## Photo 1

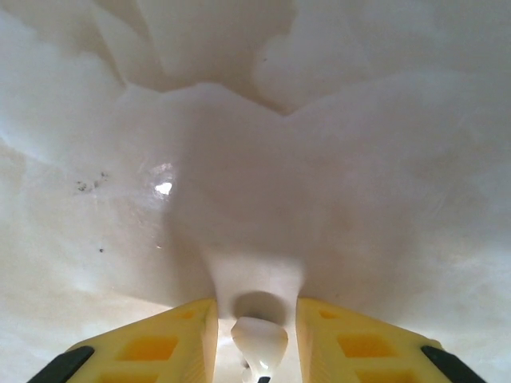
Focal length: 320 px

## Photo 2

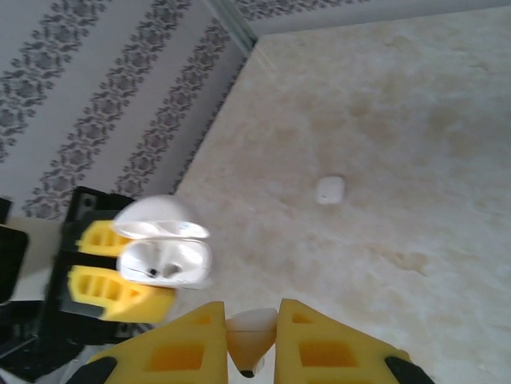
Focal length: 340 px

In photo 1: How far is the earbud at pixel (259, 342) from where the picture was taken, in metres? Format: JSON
{"result_m": 0.087}

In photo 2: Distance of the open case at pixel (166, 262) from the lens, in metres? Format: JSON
{"result_m": 0.157}

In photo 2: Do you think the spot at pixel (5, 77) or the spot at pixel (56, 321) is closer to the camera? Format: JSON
{"result": "spot at pixel (56, 321)"}

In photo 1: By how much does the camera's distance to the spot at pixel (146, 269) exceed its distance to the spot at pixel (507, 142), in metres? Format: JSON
{"result_m": 0.025}

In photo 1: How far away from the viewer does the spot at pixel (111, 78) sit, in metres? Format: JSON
{"result_m": 0.065}

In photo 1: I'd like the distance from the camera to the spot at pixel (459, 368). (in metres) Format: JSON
{"result_m": 0.056}

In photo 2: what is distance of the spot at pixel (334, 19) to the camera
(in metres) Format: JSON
{"result_m": 0.712}

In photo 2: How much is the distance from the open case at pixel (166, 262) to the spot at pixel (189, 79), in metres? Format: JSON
{"result_m": 0.731}

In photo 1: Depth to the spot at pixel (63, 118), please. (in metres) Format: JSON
{"result_m": 0.071}

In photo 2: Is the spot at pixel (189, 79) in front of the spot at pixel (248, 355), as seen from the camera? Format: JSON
{"result": false}

